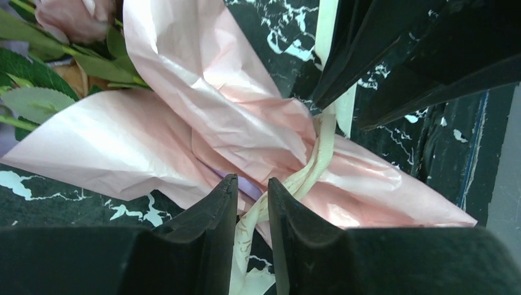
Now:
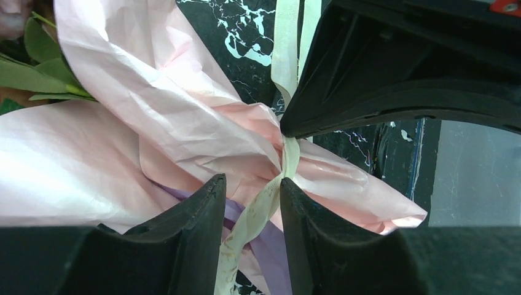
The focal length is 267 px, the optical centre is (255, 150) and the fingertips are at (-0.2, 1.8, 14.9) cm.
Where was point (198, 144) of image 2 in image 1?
[230, 135]
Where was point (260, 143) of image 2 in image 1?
[285, 138]
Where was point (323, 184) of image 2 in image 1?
[352, 180]
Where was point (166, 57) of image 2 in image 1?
[212, 57]
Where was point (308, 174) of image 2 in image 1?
[337, 168]
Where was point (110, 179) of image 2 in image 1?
[165, 147]
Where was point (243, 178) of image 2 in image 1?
[274, 167]
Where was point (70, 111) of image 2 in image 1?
[136, 96]
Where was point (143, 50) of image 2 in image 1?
[190, 54]
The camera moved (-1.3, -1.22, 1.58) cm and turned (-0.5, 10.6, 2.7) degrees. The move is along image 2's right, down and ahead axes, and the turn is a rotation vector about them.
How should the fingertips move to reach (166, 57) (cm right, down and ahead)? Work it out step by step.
Same point in image 1: (212, 57)
Lens distortion: small
Corrected for the turn = (212, 57) rotated by (0.5, -10.6, -2.7) degrees = (154, 53)
Shift in x = 154 − 166 = -12 px
Pixels from centre = 154 − 255 = -101 px
Depth = (focal length × move right − pixels from centre × move ahead) / shift = (267 × (-1.3) − (-101) × 1.58) / (-12) = (-347.1 − (-159.58)) / (-12) = -187.52 / (-12) = 15.6 cm
Right of the camera = (x − centre x) × depth / focal length = (166 − 255) × 15.6 / 267 = -5.2 cm
Down from the camera = (y − centre y) × depth / focal length = (57 − 150) × 15.6 / 267 = -5.4 cm
From the fingertips = (right, down, depth) − fingertips = (-5.2, -5.4, 15.6) − (-0.2, 1.8, 14.9) = (-5.0, -7.2, 0.7) cm
If I closed now, would that point be between the fingertips? no
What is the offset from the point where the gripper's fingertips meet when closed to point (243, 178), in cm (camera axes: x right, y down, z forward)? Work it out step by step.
Same point in image 1: (274, 167)
Lens distortion: small
Corrected for the turn = (274, 167) rotated by (0.5, -10.6, -2.7) degrees = (225, 165)
Shift in x = 225 − 243 = -18 px
Pixels from centre = 225 − 255 = -30 px
Depth = (focal length × move right − pixels from centre × move ahead) / shift = (267 × (-1.3) − (-30) × 1.58) / (-18) = (-347.1 − (-47.4)) / (-18) = -299.7 / (-18) = 16.6 cm
Right of the camera = (x − centre x) × depth / focal length = (243 − 255) × 16.6 / 267 = -0.7 cm
Down from the camera = (y − centre y) × depth / focal length = (178 − 150) × 16.6 / 267 = 1.7 cm
From the fingertips = (right, down, depth) − fingertips = (-0.7, 1.7, 16.6) − (-0.2, 1.8, 14.9) = (-0.5, -0.1, 1.7) cm
If I closed now, would that point be between the fingertips? maybe
